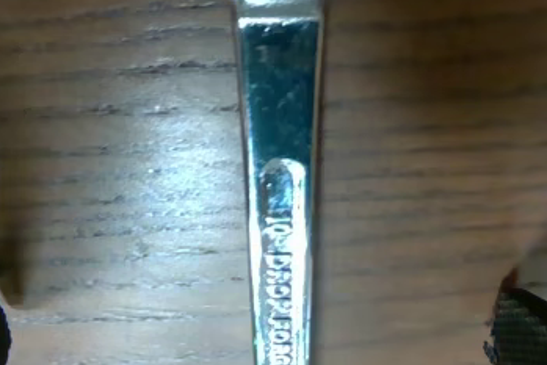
The sideways and vertical offset from the gripper's axis to the polished steel wrench is 0 inches to the right and 2 inches up.
The polished steel wrench appears at a camera distance of 3 inches.
